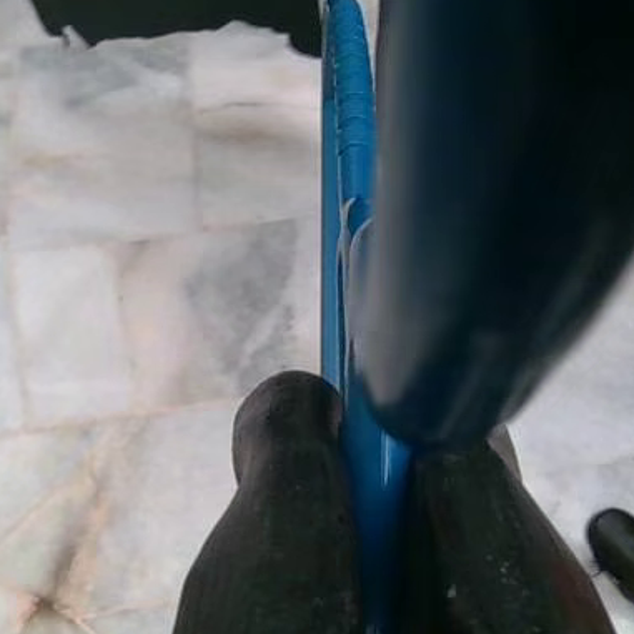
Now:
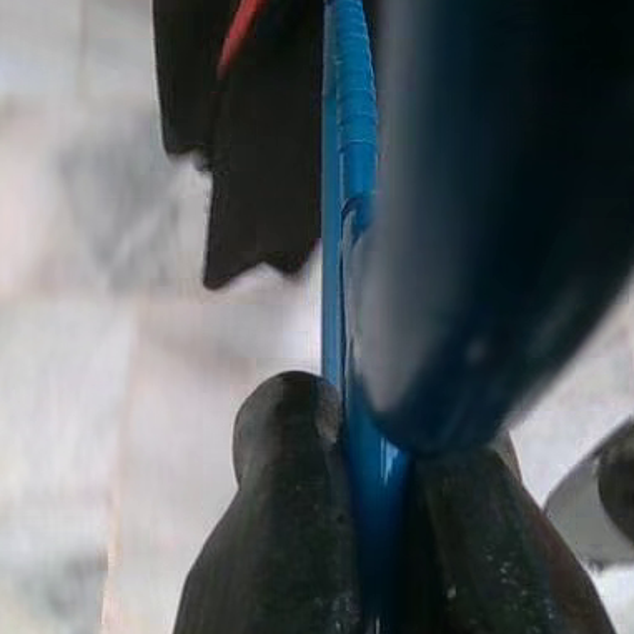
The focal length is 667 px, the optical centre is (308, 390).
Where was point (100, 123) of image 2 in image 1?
[217, 246]
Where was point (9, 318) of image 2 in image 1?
[155, 428]
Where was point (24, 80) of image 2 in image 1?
[150, 220]
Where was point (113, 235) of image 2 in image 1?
[238, 343]
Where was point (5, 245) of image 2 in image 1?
[146, 364]
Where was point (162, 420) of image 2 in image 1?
hidden
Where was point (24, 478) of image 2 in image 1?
[179, 572]
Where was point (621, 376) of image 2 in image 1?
out of view
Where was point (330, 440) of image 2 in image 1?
on the gripper
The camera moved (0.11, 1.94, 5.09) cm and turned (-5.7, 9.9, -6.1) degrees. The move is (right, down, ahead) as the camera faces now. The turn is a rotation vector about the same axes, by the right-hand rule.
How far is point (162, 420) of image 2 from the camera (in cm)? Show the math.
Same point in image 1: hidden, so can't triangulate
Depth by eye ~ 76.8 cm
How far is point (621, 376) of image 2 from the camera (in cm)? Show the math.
Same point in image 1: out of view, so can't triangulate
Depth by eye ~ 86.8 cm
